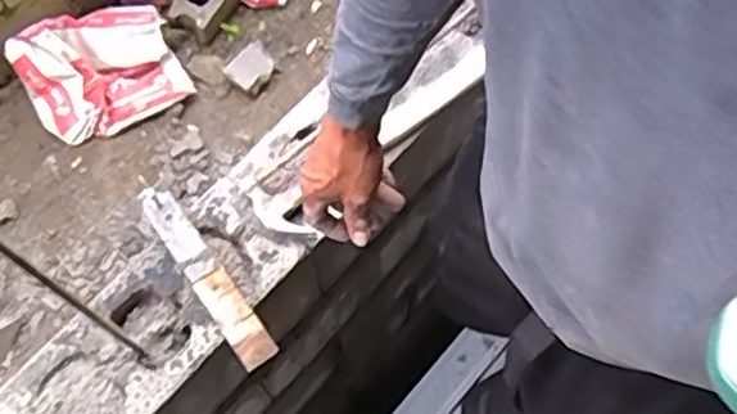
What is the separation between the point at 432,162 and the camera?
118.9 centimetres

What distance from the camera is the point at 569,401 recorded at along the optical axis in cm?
62.0

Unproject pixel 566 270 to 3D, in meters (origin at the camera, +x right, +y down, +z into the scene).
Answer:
(0.123, 0.039, 0.478)

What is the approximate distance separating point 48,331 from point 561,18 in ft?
8.128

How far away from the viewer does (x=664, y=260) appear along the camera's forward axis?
0.380m

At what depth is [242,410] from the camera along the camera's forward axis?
46.87 inches

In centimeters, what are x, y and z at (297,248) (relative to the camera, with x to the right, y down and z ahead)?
(-9.0, 5.3, 97.5)

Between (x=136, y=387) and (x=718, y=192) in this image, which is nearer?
(x=718, y=192)

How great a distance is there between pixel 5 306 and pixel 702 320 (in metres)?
2.560

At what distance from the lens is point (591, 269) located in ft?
1.467

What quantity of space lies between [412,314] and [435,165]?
2.614ft

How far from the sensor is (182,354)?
3.006 ft

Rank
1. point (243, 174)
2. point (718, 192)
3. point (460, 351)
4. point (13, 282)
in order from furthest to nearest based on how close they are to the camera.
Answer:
point (13, 282)
point (460, 351)
point (243, 174)
point (718, 192)

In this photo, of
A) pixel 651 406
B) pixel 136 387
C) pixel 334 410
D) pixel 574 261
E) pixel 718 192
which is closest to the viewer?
pixel 718 192

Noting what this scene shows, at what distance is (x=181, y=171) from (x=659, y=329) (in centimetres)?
250.5

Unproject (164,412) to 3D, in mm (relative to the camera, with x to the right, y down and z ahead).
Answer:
(-242, 243, 917)

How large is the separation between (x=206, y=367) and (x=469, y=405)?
494mm

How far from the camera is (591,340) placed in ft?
1.648

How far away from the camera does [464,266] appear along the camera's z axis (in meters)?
0.737

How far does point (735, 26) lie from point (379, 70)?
14.70 inches

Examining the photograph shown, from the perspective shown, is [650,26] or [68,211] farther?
[68,211]

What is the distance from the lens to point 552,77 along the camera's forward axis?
1.271ft

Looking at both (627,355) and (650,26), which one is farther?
(627,355)
